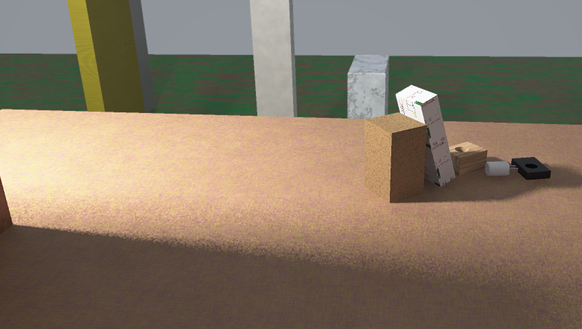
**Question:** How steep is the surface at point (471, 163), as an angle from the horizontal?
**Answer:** Approx. 90 deg.

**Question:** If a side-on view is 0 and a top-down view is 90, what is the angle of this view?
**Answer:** Approx. 24 deg.

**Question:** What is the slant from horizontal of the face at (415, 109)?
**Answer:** Approx. 72 deg.

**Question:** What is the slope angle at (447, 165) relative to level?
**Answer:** Approx. 90 deg.

